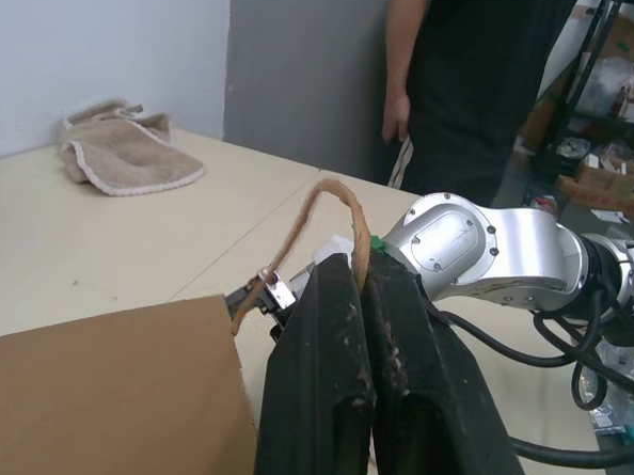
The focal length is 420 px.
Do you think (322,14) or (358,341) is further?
(322,14)

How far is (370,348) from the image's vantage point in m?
0.07

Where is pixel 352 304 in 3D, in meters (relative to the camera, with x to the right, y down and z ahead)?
(0.006, 0.011, 0.068)

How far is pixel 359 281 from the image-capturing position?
0.08 metres

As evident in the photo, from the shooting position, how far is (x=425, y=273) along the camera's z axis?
22.6 cm

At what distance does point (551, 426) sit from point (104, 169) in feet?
1.92

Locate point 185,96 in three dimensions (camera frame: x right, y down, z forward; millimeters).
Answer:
(-279, -299, 890)

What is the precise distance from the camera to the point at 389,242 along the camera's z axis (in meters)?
0.23

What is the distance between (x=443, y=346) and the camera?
6.6 cm

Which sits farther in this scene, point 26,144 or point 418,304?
point 26,144

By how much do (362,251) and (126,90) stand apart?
2.624 feet

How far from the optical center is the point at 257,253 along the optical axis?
0.49 metres

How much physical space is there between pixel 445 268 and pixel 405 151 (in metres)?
0.77

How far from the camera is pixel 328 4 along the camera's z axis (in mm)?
894

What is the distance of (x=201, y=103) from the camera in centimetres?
94.7

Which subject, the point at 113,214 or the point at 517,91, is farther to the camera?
the point at 517,91

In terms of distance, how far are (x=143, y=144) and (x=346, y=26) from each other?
53.2 cm

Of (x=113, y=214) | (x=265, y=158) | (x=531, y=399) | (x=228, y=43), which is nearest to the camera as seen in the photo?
(x=531, y=399)

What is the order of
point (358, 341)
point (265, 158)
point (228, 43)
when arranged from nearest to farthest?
1. point (358, 341)
2. point (265, 158)
3. point (228, 43)

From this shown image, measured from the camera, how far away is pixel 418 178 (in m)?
0.95

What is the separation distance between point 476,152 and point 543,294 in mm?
710

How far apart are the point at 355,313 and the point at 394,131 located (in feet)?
3.09

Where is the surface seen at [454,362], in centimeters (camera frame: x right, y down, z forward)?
(2.1, 1.9, 6.3)
